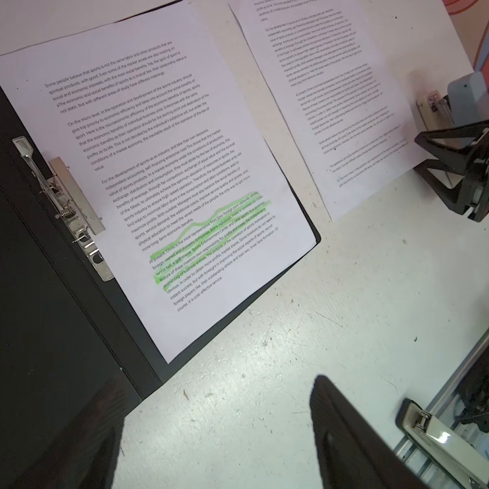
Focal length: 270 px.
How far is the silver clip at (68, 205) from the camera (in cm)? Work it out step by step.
Actual size: about 2.7 cm
Edge pixels: (58, 212), (83, 195)
Apparent size = sqrt((83 - 58)^2 + (212 - 195)^2) = 30 px
Distance from the camera = focal length * actual size / apparent size = 270 * 2.7 / 30 = 24.3 cm
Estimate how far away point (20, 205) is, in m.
0.24
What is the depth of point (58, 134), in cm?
25.3
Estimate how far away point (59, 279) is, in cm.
24.1
